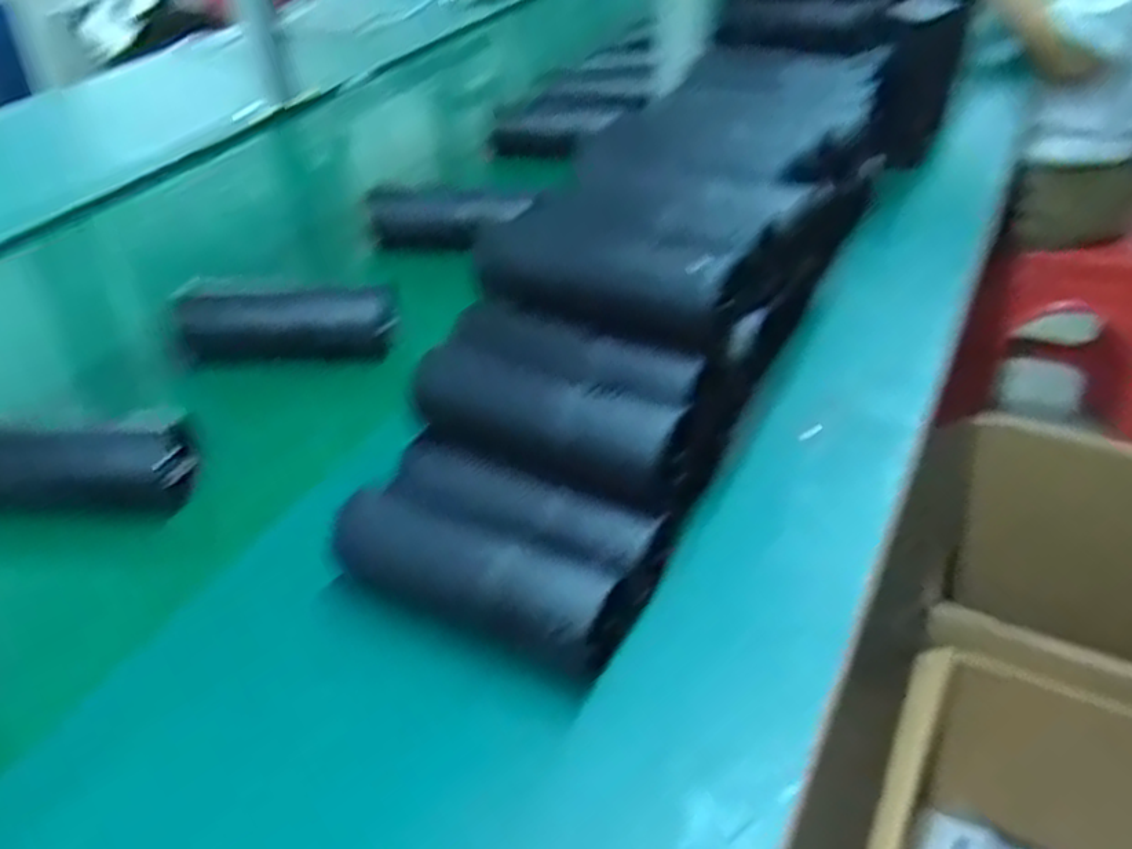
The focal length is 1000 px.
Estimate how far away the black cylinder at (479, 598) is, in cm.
53.5
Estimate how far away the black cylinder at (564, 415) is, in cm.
56.4
